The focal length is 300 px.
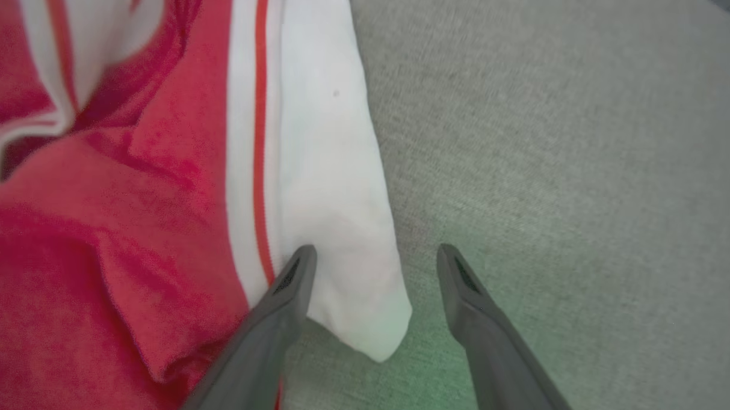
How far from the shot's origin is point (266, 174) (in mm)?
104

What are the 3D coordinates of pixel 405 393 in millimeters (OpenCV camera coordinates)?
(16, 73, 114)

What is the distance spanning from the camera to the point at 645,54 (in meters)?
0.15

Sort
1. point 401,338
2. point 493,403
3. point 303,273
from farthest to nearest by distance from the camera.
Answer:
point 401,338, point 303,273, point 493,403

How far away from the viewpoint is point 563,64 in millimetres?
141

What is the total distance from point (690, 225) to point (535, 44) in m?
0.12

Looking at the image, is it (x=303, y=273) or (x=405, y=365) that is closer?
(x=303, y=273)

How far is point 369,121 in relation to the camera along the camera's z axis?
0.369 feet

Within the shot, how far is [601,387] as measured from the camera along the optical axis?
12.3 centimetres

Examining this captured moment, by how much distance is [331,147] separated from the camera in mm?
109

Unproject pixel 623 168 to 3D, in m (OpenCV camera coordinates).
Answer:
(0.124, -0.017, 0.138)

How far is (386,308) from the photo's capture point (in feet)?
0.36

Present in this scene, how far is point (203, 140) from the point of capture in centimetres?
9.6

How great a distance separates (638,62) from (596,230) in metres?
0.10

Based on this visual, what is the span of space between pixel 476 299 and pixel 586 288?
0.08m

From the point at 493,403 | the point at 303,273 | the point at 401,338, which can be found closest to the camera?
the point at 493,403

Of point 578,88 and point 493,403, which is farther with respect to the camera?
point 578,88

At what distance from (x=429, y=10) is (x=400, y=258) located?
116mm

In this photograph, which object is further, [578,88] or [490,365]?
[578,88]

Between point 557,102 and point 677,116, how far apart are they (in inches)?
2.83

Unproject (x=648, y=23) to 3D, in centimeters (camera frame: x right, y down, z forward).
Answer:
(15.1, -9.7, 14.8)

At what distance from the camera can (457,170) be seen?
126 mm
